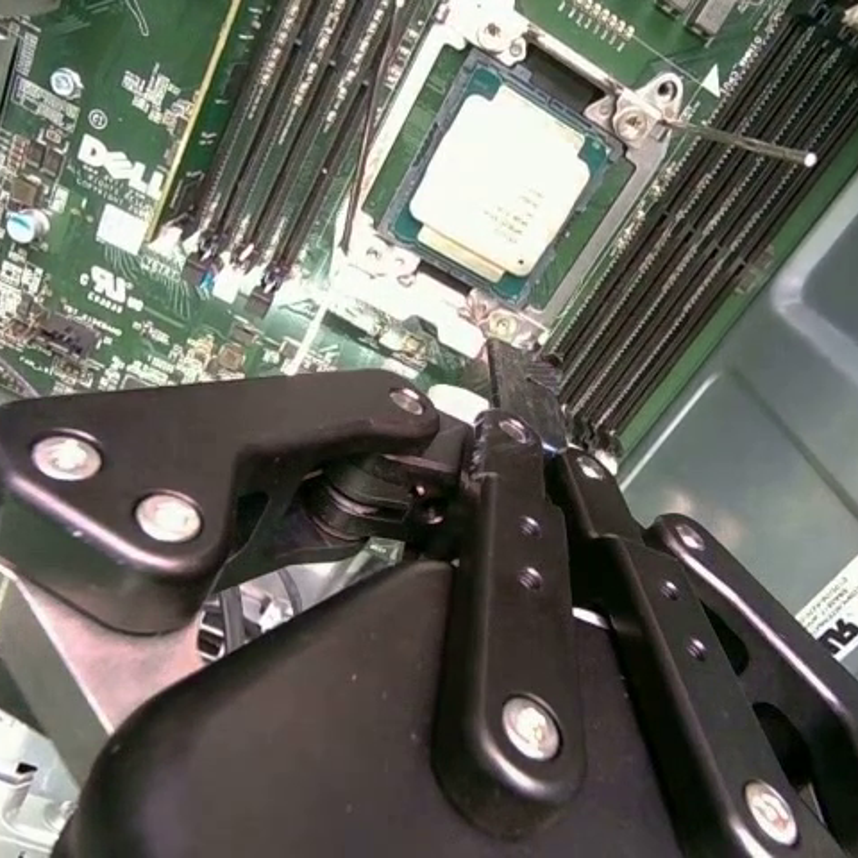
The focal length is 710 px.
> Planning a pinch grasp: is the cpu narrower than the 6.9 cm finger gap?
yes
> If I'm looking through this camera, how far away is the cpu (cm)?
20.4 cm
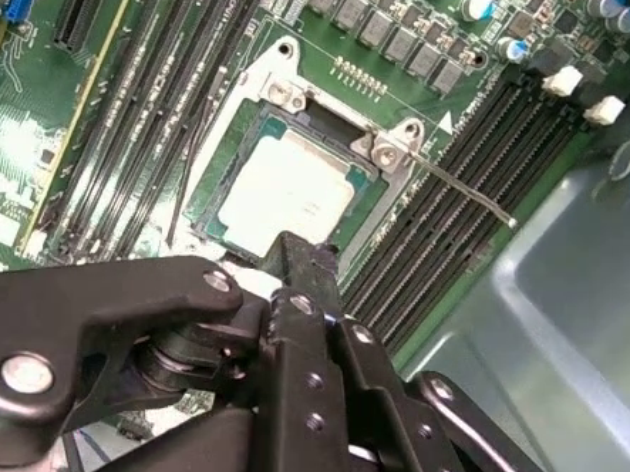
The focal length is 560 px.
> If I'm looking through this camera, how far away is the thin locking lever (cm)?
22.0 cm
